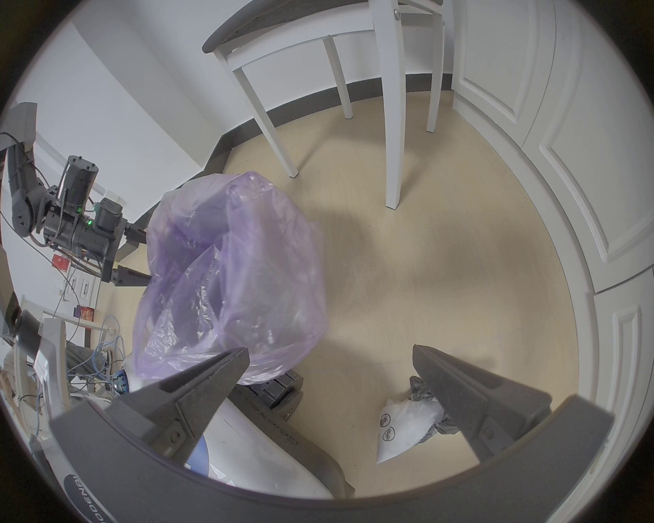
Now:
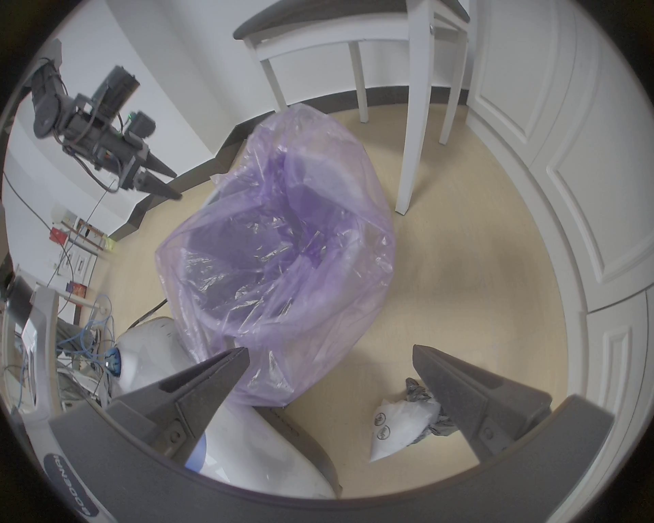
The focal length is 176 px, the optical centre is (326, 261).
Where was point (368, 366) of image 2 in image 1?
[370, 367]
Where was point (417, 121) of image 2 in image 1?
[394, 112]
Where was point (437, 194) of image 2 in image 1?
[428, 184]
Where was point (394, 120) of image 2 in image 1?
[379, 113]
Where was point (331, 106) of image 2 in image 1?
[314, 106]
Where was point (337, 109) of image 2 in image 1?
[320, 108]
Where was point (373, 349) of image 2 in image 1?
[373, 350]
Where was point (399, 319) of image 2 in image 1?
[398, 317]
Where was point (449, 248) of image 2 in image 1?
[444, 239]
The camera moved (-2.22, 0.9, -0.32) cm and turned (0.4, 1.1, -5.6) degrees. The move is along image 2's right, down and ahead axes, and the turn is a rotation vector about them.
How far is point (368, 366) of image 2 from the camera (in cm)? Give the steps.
In image 1: (370, 367)
Lens distortion: too large to triangulate
Depth by eye ≈ 29.8 cm
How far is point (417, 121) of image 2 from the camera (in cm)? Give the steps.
In image 1: (394, 112)
Lens distortion: too large to triangulate
Depth by eye ≈ 19.5 cm
